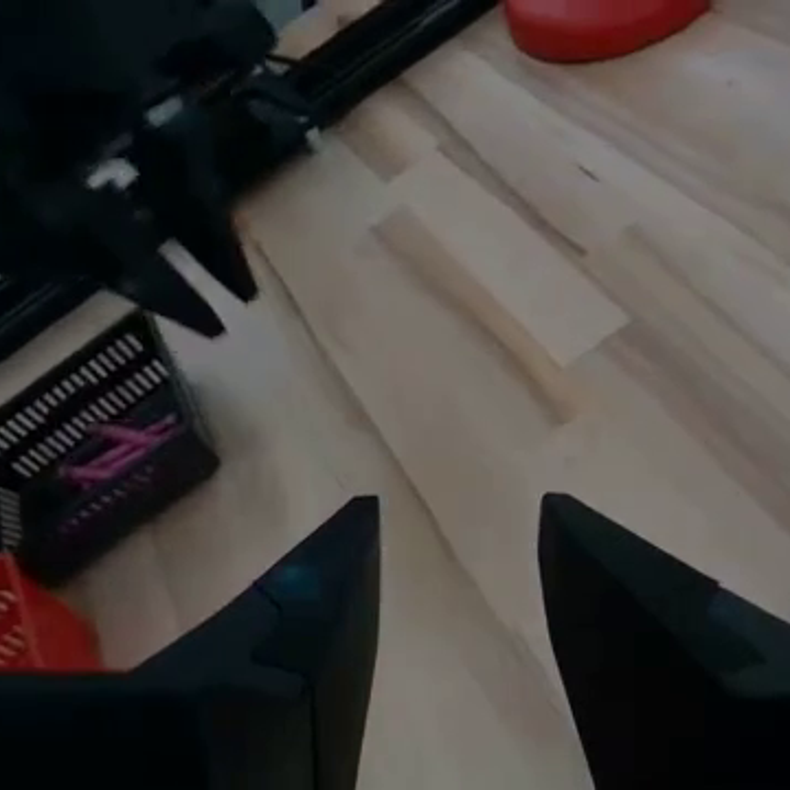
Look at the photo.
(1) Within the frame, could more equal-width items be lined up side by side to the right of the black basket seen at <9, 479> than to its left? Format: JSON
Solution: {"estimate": "yes"}
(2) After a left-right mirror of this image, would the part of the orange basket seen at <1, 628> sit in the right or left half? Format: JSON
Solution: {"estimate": "right"}
